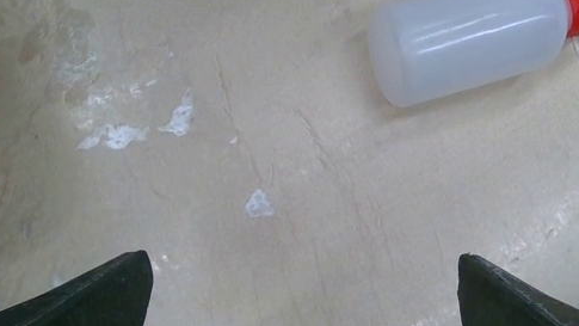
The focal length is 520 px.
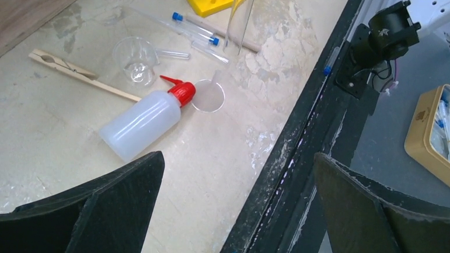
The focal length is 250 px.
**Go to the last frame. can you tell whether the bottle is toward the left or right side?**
left

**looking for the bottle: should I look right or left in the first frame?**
right

